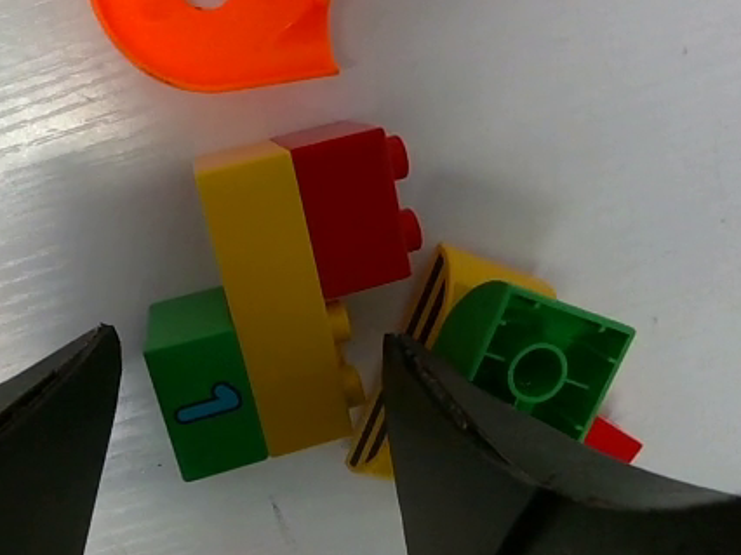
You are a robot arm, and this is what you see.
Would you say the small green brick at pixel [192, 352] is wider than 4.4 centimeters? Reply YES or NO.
NO

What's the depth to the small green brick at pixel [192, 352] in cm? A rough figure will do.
14 centimeters

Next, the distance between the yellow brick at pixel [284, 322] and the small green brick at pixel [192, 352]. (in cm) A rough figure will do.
2 centimeters

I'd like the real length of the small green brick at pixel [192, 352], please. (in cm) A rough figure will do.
4 centimeters

